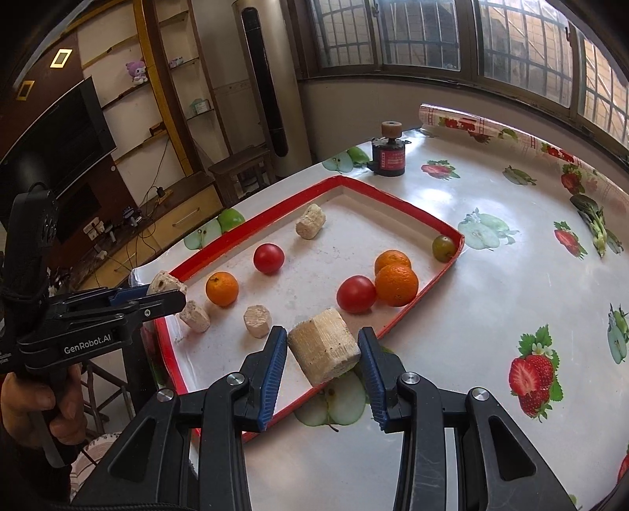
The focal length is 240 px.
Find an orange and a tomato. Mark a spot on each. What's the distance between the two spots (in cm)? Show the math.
Orange: pixel (396, 282), depth: about 18.3 cm
Tomato: pixel (357, 293), depth: about 19.7 cm
Difference in the image plane: about 3.1 cm
Depth difference = 19.7 - 18.3 = 1.4 cm
Straight-line distance = sqrt(difference in the image plane^2 + depth difference^2) = sqrt(3.1^2 + 1.4^2) = 3.4 cm
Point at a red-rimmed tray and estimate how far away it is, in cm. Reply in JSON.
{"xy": [368, 220], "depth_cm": 29.6}
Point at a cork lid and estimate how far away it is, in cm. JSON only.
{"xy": [392, 130], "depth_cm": 32.0}
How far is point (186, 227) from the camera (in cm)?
156.7
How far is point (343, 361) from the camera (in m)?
0.102
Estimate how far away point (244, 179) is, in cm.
188.7
